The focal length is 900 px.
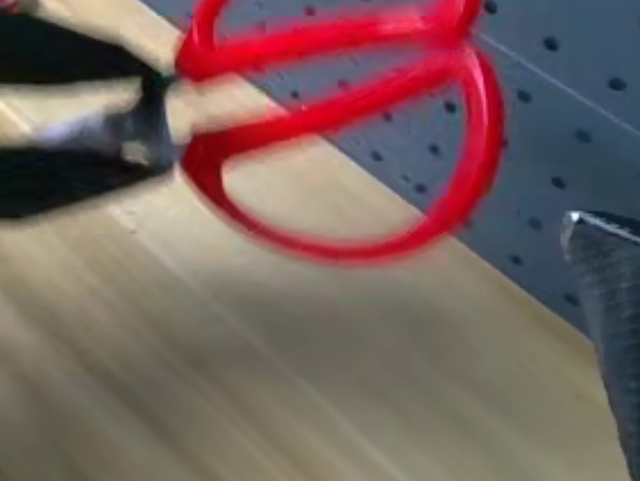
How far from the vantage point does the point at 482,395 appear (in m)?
0.35

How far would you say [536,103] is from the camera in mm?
353

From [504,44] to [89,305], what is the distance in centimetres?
18.7

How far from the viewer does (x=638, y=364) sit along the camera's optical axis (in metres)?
0.10

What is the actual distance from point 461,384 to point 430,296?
3.9 cm

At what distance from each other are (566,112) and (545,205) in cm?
5.0

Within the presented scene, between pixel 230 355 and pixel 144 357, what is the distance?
3.3cm

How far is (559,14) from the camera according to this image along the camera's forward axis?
0.32 m

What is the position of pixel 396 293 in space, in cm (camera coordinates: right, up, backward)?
(2.9, -2.0, -36.9)

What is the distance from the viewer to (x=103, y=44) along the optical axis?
21.8 centimetres

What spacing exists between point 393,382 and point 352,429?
0.03 m

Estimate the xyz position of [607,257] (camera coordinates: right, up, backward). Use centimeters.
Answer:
(3.0, -0.2, -10.2)

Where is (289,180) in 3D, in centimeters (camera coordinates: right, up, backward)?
(-1.5, 2.8, -39.8)

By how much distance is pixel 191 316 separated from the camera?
34.8cm

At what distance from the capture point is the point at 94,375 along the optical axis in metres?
0.33

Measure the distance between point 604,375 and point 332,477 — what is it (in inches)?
8.91

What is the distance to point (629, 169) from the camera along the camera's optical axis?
1.123 feet

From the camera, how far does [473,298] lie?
0.37 m
